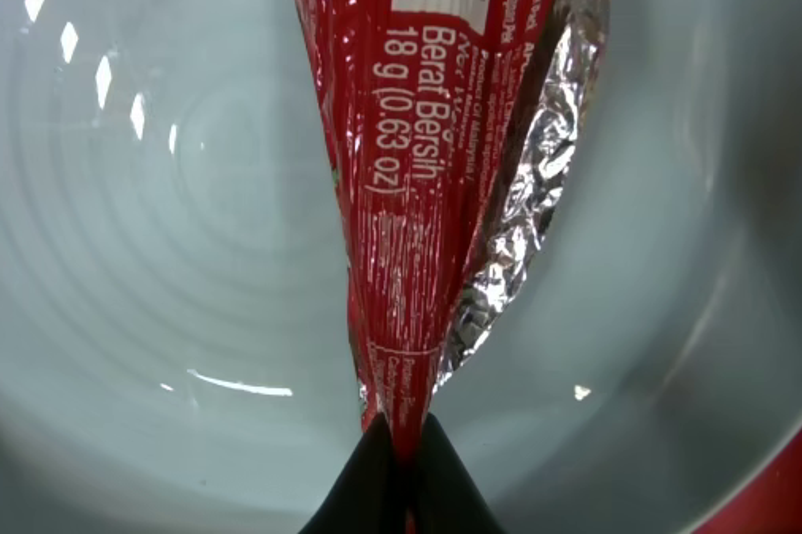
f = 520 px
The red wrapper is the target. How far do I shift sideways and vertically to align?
right by 0.2 centimeters, then up by 6.9 centimeters
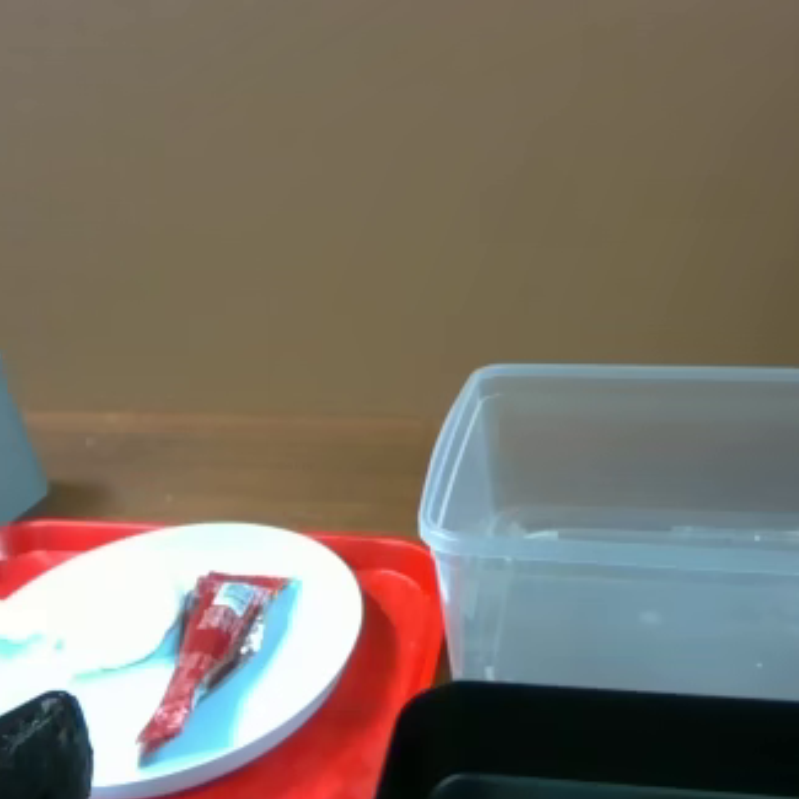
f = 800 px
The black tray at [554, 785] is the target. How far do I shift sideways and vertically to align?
right by 3.1 centimeters, then down by 18.0 centimeters
